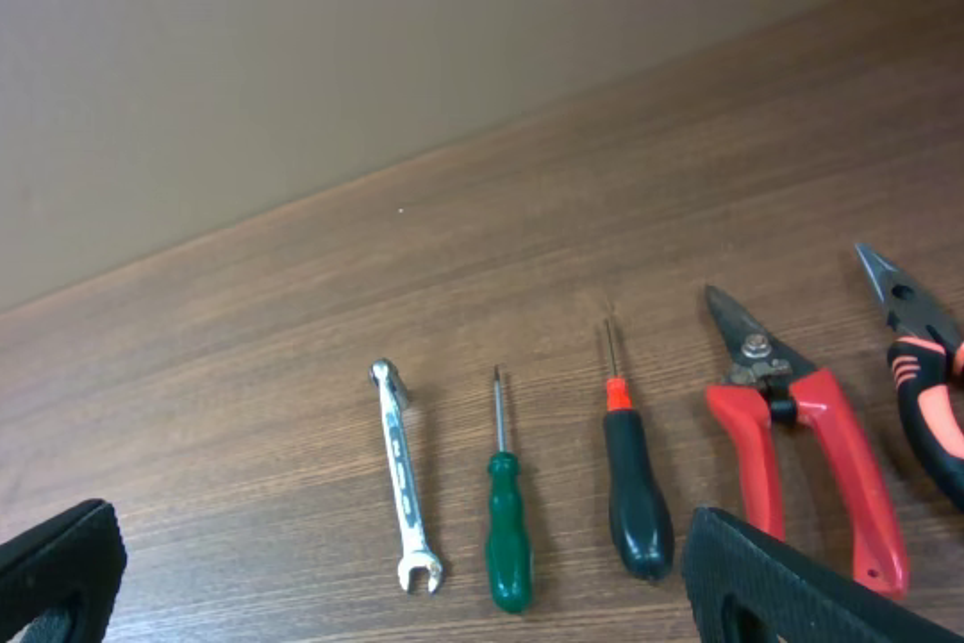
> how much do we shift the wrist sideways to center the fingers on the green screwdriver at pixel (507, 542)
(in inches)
Right 1.7 inches.
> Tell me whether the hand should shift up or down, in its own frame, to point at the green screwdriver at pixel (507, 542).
Down.
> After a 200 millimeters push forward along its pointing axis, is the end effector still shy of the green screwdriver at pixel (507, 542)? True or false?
False.
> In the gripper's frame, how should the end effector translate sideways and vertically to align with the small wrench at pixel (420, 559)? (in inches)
Right 0.3 inches; down 5.3 inches.
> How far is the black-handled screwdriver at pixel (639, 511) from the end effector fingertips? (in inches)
6.6 inches.
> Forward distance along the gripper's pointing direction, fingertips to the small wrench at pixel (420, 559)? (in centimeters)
12.0 centimeters.
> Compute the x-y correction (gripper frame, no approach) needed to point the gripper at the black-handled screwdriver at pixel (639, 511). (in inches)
Right 3.7 inches; down 3.6 inches.
